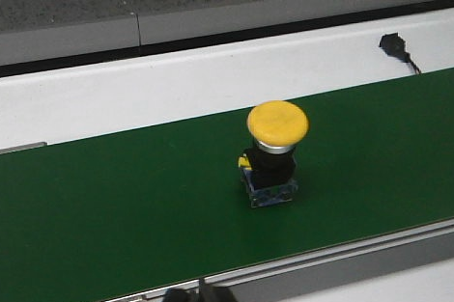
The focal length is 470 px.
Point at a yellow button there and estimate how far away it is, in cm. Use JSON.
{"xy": [276, 123], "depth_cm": 29.5}
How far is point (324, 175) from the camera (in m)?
0.369
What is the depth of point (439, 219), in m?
0.343
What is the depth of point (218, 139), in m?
0.393
